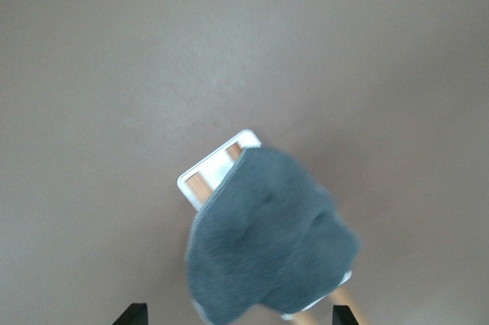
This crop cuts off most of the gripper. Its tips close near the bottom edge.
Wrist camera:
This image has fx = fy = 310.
1. distance gripper fingertips→the cloth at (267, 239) (inches)? Digits only.
4.2
